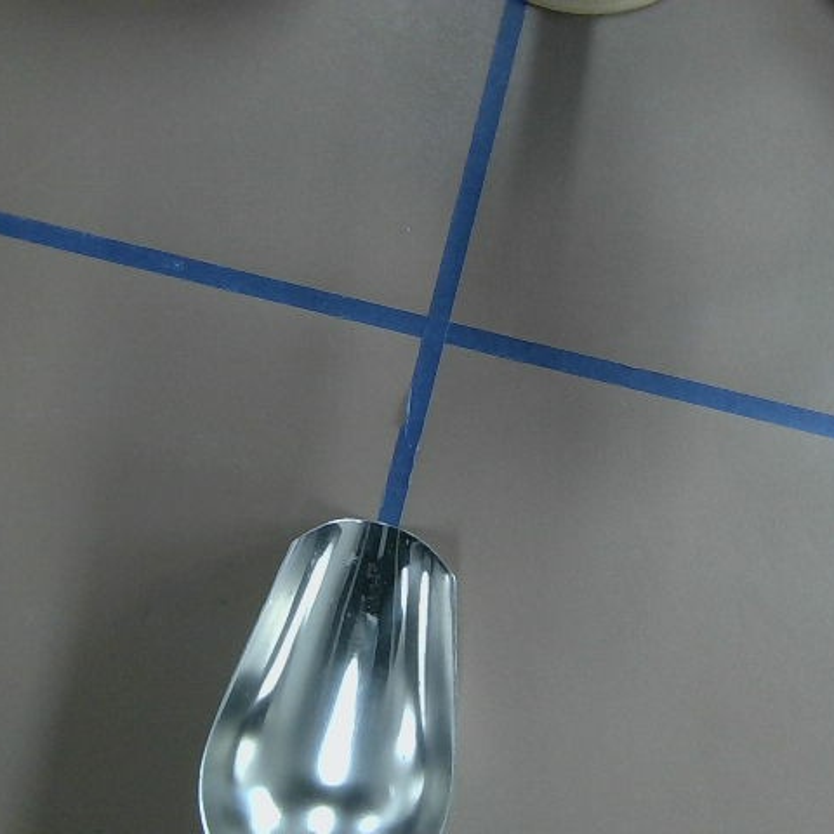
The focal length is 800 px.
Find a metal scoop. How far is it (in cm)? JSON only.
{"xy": [332, 730], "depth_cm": 31.6}
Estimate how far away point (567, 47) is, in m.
0.366
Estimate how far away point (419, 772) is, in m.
0.318
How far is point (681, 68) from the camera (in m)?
0.367
